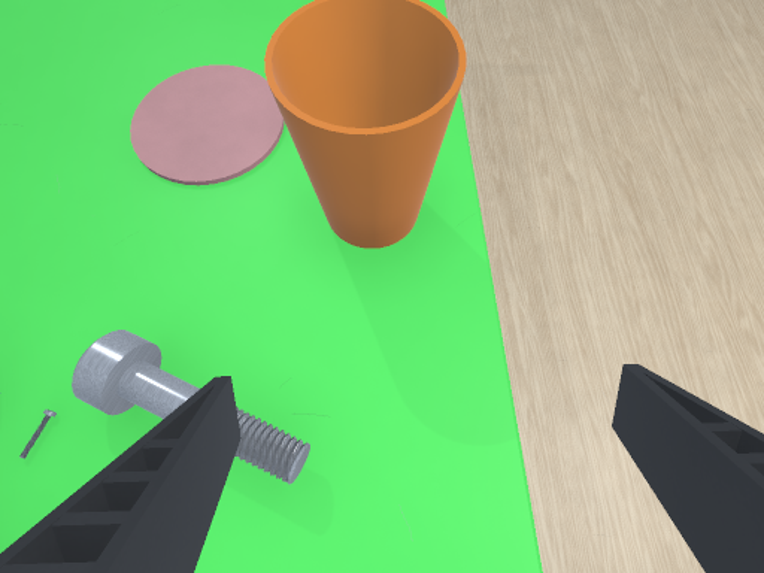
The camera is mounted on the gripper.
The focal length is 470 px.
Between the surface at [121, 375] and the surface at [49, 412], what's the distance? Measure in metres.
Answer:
0.053
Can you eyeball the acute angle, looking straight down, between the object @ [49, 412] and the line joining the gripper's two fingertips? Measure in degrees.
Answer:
69
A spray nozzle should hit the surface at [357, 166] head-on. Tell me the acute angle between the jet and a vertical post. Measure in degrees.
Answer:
84
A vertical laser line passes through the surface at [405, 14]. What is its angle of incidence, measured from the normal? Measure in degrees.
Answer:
83
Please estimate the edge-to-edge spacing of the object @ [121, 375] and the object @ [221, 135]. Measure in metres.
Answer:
0.106
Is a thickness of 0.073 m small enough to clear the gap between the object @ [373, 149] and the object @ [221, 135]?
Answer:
Nope
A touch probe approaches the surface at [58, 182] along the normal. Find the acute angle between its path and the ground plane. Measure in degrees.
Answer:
90
